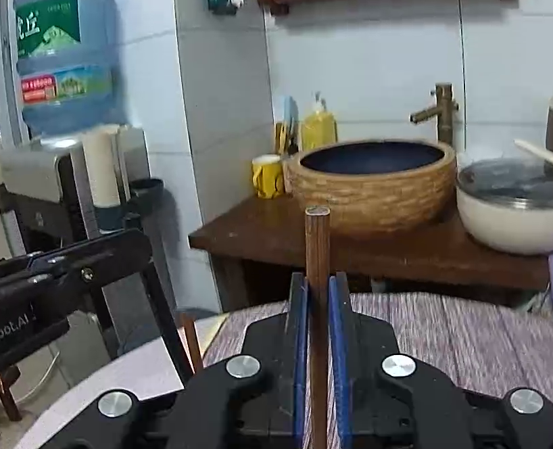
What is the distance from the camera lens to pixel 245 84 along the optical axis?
3.735 ft

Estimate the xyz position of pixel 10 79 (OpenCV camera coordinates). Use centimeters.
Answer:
(-79.2, -39.1, 98.3)

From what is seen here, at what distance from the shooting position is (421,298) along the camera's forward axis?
621 millimetres

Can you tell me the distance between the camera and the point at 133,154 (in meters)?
1.02

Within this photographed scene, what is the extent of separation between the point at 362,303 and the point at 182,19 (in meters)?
0.75

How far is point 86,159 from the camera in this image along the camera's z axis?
850 millimetres

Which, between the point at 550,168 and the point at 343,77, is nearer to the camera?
the point at 550,168

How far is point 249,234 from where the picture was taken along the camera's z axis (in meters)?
0.96

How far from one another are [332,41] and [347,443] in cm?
118.6

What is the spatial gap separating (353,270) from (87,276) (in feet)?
2.27

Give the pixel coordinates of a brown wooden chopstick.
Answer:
(318, 349)

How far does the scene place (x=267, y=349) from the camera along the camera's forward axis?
3.79 inches

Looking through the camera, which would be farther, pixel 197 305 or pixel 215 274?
pixel 197 305

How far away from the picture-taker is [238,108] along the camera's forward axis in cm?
112.3

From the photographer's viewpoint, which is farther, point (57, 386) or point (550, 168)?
point (57, 386)

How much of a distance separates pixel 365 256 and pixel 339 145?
1.286 ft

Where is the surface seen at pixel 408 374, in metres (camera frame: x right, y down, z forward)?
(0.027, 0.033, 0.082)

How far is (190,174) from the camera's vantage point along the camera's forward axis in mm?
1009
